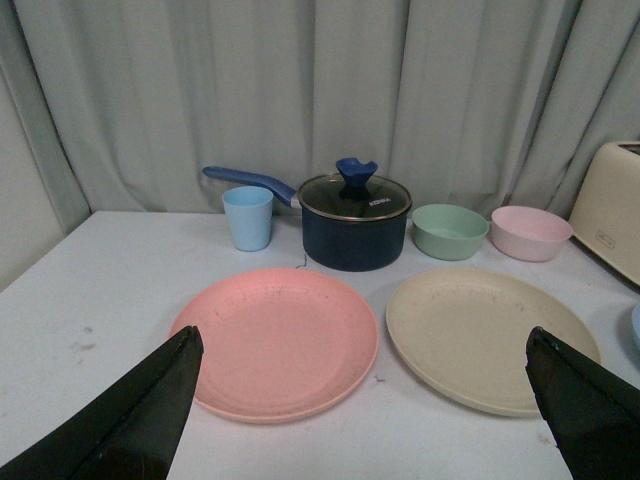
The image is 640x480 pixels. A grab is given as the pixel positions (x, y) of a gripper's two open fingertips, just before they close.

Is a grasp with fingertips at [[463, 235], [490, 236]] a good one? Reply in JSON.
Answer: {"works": true}

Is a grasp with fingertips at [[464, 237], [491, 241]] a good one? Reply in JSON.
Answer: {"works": true}

